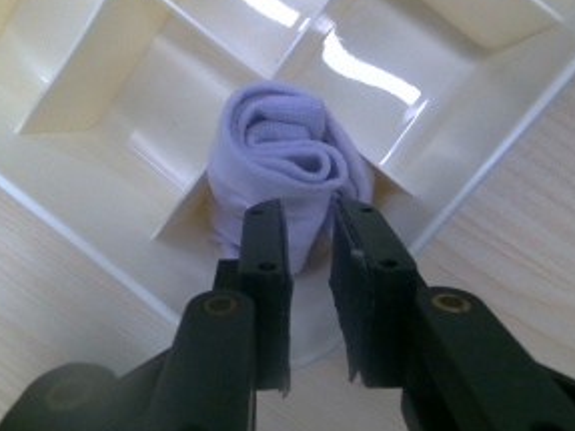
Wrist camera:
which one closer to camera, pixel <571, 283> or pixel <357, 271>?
pixel <357, 271>
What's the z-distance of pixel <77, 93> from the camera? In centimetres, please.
15.7 centimeters
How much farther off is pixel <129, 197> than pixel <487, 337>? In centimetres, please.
9.7 centimeters
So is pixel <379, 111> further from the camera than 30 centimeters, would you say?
no
